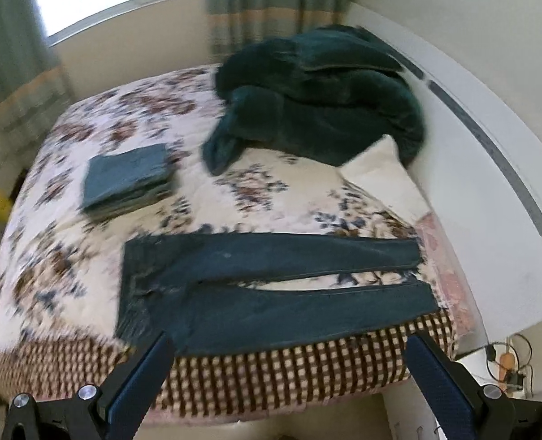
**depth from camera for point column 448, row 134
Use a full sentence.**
Looking through the camera, point column 448, row 134 is about 83.0 centimeters away.

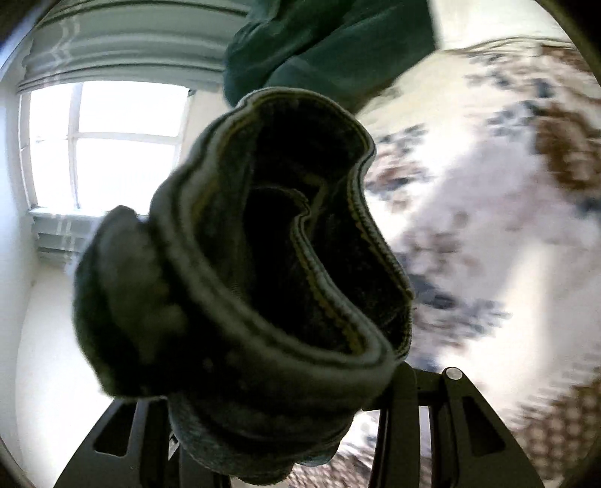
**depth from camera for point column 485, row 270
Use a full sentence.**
Looking through the camera, point column 485, row 270 is about 28.1 centimeters away.

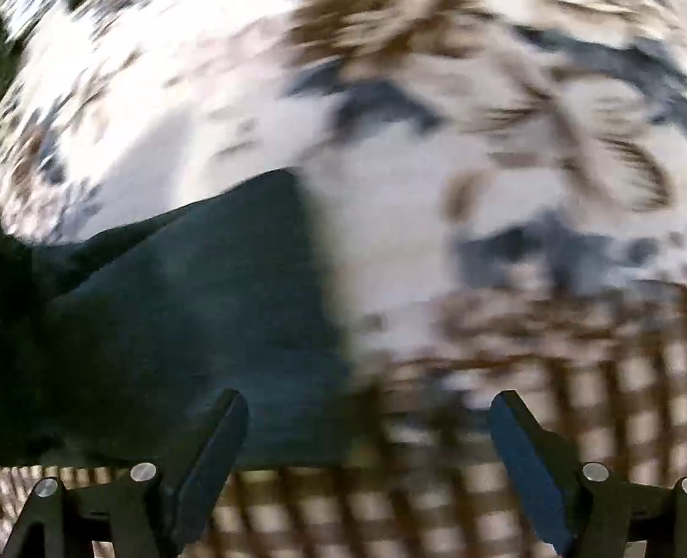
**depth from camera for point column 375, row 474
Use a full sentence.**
Looking through the camera, point column 375, row 474 is about 20.7 centimeters away.

